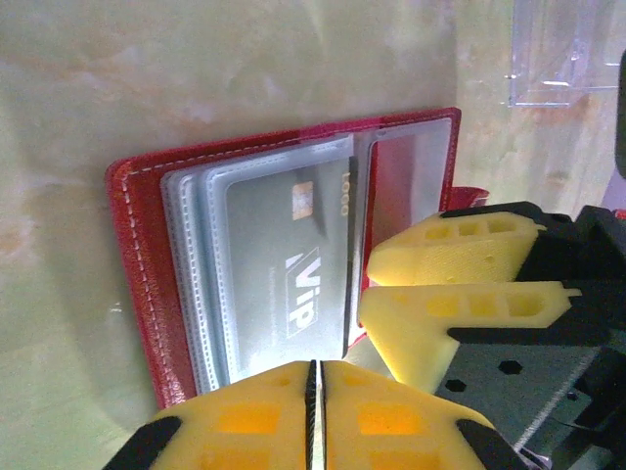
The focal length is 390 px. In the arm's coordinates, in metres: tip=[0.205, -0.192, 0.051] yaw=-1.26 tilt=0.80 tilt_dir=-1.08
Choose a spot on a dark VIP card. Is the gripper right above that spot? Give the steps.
Dark VIP card: pixel (288, 217)
Where the gripper would land: (247, 307)
Offset right in the picture ≈ 0.018 m
Offset up in the picture ≈ 0.024 m
Picture right, in the arm's axes = (cos(yaw), sin(yaw)) = (cos(-1.26), sin(-1.26)) = (0.306, -0.952)
Picture up, in the arm's axes = (-sin(yaw), cos(yaw)) = (0.952, 0.306)
Move = offset right * picture right + offset up * picture up = 0.018 * (0.306, -0.952) + 0.024 * (0.952, 0.306) = (0.028, -0.010) m
Goal = tip + move = (0.205, -0.192) + (0.028, -0.010) = (0.233, -0.202) m
Length of the move = sqrt(0.028^2 + (-0.010)^2) = 0.030 m
Lined up (within 0.02 m)? 0.030 >= 0.02, so no
